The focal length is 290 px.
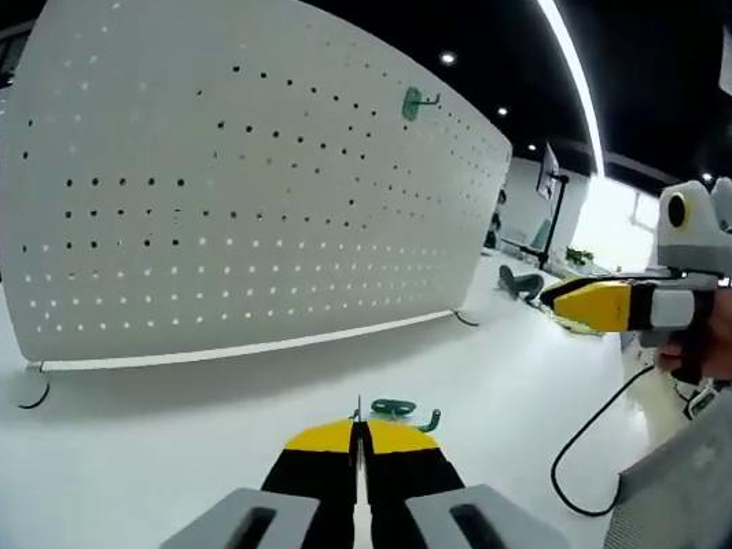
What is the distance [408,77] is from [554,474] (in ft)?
1.54

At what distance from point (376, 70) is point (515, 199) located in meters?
5.63

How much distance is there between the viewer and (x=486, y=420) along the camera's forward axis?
0.28m

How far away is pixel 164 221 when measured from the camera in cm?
19.6

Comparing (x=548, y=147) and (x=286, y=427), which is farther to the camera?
(x=548, y=147)

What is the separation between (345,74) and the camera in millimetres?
242

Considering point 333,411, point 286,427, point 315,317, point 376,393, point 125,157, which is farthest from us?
point 315,317

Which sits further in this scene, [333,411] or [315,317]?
[315,317]

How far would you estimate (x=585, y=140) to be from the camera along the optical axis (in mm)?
3454

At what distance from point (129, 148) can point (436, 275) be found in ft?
1.49

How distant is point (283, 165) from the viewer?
24.7cm

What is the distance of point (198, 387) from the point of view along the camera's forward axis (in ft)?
0.74

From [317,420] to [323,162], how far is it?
9.67 inches

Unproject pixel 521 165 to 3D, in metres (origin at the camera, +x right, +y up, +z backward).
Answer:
(3.126, 2.205, -4.955)

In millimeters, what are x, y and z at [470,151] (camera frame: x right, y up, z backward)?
(167, 196, -414)

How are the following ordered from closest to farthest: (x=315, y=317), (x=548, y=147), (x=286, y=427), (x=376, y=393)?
(x=286, y=427)
(x=376, y=393)
(x=315, y=317)
(x=548, y=147)

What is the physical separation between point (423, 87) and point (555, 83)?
12.804ft

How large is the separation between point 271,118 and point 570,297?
0.26m

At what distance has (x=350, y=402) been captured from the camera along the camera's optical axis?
271 mm

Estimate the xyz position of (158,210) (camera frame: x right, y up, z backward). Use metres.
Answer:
(-0.169, 0.054, -0.190)

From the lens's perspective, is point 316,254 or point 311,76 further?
point 316,254

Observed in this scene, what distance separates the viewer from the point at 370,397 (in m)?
0.29

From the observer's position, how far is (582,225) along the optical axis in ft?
14.31
